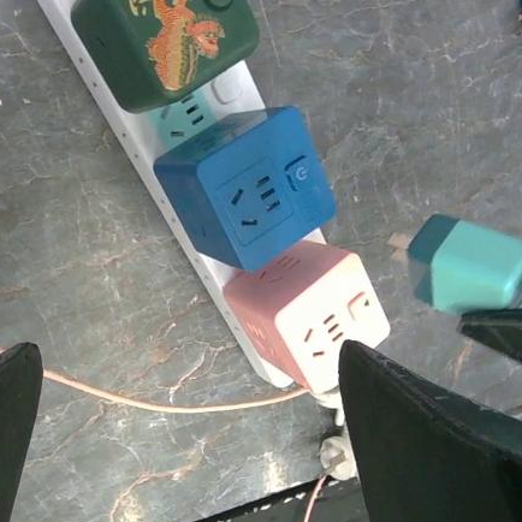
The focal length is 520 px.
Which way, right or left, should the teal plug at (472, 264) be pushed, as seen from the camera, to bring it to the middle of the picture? left
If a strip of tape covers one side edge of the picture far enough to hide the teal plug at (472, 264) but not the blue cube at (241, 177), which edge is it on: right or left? right
